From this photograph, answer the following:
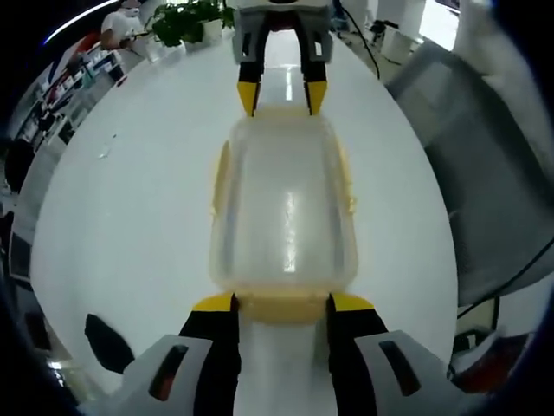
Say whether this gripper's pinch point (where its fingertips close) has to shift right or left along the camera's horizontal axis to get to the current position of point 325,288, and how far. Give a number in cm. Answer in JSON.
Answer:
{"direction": "right", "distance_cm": 3.7}

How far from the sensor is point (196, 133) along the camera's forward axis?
0.754ft

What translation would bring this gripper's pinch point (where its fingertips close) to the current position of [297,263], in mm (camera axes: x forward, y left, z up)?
(16, -15, 7)

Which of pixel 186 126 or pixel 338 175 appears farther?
pixel 186 126

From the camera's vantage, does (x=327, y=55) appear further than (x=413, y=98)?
No

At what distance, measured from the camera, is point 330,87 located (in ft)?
0.90

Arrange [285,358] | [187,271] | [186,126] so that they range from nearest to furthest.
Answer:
[285,358] → [187,271] → [186,126]

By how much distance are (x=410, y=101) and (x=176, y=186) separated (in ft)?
1.47

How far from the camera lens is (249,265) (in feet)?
0.46

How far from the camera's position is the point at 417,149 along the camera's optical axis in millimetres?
213

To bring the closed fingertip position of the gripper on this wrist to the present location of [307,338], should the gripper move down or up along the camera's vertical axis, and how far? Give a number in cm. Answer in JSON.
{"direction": "down", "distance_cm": 6.2}

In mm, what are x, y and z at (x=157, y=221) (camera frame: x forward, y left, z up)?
(176, 142, -14)

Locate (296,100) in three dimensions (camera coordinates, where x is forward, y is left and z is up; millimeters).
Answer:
(252, -23, 170)

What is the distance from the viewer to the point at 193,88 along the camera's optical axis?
294mm

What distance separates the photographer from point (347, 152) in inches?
8.12

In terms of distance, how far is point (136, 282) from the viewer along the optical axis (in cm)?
14.7

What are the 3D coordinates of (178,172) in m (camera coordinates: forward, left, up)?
(0.202, 0.129, 0.046)

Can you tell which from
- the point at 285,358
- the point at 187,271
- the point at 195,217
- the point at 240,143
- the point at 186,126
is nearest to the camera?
the point at 285,358

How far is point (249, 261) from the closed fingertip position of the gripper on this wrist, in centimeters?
3.1

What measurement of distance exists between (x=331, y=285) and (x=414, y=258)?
10.3 centimetres

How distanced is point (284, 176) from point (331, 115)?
0.14m

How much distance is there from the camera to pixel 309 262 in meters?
0.14

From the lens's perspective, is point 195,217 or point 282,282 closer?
point 282,282

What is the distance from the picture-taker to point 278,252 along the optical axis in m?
0.14

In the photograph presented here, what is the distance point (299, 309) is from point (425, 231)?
16.7cm

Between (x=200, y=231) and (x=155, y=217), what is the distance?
6.8 centimetres
